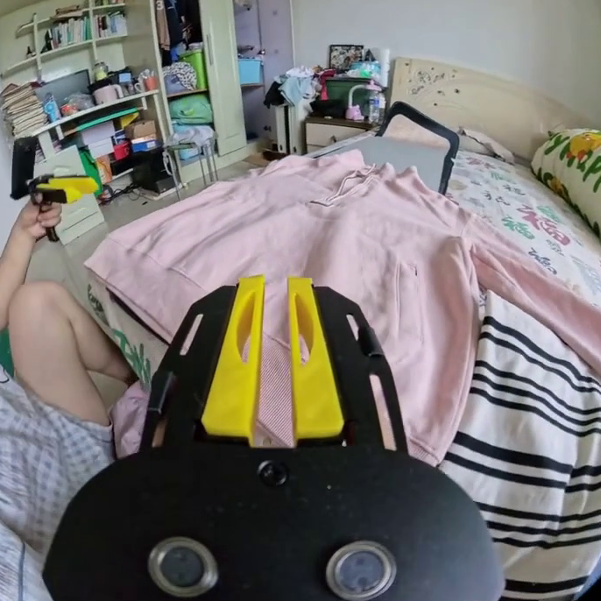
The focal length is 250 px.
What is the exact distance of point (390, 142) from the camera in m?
1.23

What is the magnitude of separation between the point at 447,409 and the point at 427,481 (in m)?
0.24

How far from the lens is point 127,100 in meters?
1.28

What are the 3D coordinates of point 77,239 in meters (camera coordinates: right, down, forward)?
(-1.916, -0.497, 1.531)

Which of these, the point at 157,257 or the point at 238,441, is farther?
the point at 157,257

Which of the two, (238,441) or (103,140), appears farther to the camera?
(103,140)

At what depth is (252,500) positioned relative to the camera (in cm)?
4.1

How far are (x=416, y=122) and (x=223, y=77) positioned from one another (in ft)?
6.30

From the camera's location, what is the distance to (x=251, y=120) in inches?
101.79

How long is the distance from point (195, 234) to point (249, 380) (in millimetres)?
423

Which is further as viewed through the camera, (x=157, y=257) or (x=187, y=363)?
(x=157, y=257)

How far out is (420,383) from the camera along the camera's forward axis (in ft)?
0.83

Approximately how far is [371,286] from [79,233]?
7.892ft

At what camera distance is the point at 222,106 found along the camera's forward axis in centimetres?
195.8

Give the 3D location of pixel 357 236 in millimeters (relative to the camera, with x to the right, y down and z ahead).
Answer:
(102, -111, 417)

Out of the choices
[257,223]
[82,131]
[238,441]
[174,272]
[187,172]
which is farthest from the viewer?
[187,172]

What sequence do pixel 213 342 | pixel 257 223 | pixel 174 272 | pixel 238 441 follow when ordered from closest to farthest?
pixel 238 441
pixel 213 342
pixel 174 272
pixel 257 223

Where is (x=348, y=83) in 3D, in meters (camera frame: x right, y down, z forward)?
(0.444, -1.781, 1.544)

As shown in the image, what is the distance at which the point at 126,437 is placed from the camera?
1.381 feet

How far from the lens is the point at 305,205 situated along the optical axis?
51.8 cm

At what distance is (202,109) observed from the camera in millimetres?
1861

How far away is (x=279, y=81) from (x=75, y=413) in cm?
253.7

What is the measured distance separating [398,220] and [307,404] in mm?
500
